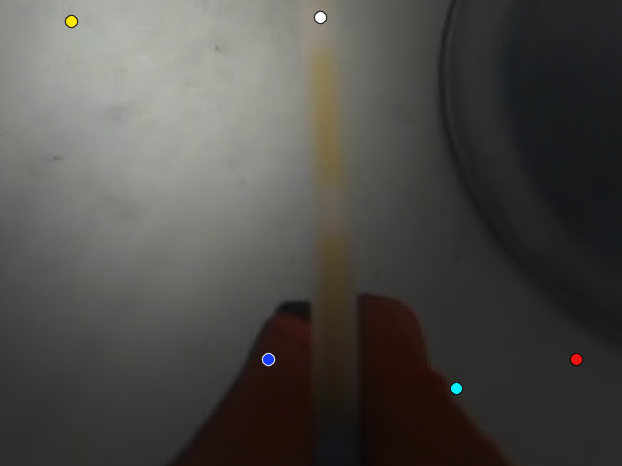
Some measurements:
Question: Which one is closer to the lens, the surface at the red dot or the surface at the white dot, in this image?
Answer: the surface at the red dot

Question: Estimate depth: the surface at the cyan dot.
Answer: 35.5 cm

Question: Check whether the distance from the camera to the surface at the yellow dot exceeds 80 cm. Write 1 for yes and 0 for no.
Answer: 0

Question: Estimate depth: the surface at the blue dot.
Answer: 10.0 cm

